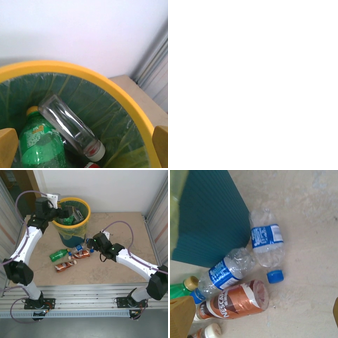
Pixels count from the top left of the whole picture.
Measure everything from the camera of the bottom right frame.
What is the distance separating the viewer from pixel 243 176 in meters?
0.416

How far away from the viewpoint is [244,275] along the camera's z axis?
0.281 meters

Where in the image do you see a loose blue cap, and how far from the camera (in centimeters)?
[275,275], 25.7 centimeters

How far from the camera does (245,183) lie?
40.5 centimetres

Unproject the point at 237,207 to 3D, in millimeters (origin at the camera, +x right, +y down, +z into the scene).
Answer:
(-31, -88, 264)

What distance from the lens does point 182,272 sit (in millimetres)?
382

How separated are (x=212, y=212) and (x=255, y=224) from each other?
9.8 centimetres

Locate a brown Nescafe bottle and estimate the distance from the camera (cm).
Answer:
(234, 301), 23.6 cm

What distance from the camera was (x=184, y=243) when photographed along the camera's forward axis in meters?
0.205

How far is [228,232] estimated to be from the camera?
0.847ft

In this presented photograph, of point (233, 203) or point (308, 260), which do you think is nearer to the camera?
point (233, 203)

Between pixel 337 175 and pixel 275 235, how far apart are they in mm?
212

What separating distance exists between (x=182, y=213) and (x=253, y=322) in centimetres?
22.6

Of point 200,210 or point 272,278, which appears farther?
point 272,278

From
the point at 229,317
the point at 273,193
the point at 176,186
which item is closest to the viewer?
the point at 176,186

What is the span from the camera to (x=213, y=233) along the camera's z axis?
0.232 m

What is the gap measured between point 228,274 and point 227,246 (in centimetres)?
5.5

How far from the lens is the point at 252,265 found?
275mm

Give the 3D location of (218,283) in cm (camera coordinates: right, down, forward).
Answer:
(-6.7, 5.5, 27.1)
